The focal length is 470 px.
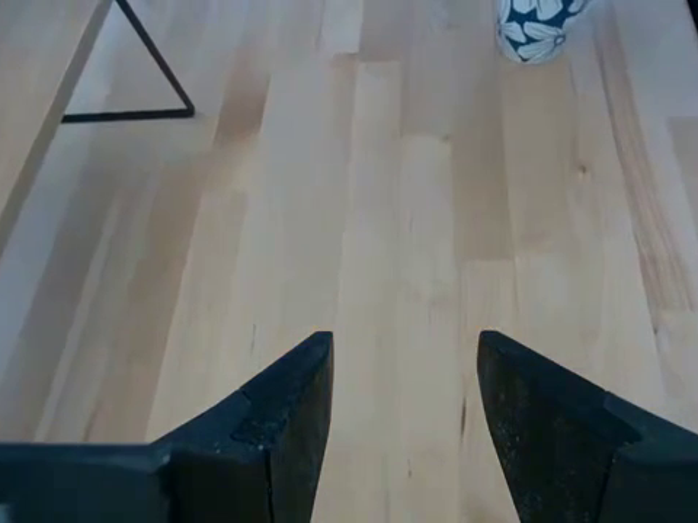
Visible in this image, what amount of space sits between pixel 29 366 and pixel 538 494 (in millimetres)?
447

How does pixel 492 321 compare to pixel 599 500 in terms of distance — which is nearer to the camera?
pixel 599 500

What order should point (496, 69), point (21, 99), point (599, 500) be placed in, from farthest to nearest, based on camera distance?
point (496, 69) → point (21, 99) → point (599, 500)

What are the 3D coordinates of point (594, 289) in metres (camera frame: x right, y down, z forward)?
(0.186, 0.022, 0.352)

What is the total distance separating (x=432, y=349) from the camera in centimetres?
35.3

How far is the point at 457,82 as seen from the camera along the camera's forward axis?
46.2 centimetres

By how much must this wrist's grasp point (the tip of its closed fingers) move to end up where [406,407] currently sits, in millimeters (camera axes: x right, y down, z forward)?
(29, 86, 229)

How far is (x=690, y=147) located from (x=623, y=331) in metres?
0.182

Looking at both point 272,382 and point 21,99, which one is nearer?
point 272,382

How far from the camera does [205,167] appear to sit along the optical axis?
1.529ft

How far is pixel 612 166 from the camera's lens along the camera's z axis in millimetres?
395

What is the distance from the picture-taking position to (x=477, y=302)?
363 mm

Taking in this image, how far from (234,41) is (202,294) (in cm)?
30.9

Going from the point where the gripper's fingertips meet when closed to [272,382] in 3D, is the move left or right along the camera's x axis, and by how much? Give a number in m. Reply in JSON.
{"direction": "left", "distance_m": 0.025}

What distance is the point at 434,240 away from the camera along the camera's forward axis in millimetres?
391

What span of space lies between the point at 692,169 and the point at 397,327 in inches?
11.02

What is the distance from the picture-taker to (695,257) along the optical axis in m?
0.350

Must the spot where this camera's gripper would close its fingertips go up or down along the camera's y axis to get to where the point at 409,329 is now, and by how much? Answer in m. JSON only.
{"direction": "down", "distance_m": 0.032}

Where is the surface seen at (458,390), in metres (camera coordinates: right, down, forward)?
(0.079, 0.093, 0.337)

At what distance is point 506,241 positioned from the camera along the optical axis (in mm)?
381

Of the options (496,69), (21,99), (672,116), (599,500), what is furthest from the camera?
(496,69)

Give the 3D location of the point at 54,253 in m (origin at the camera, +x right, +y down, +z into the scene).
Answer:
(-0.279, -0.008, 0.449)

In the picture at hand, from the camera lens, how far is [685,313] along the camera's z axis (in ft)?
1.096

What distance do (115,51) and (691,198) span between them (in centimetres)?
62.1

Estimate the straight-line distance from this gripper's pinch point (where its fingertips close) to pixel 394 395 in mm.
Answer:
247

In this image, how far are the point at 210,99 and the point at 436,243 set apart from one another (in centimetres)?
29.5

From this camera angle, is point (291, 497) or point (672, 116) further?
point (672, 116)
